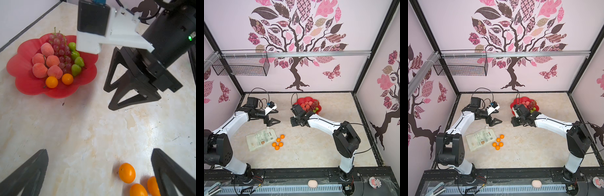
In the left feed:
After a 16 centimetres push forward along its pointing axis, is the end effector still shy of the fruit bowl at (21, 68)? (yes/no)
Yes.
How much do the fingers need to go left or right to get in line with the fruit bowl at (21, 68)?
Probably 22.1 centimetres left.
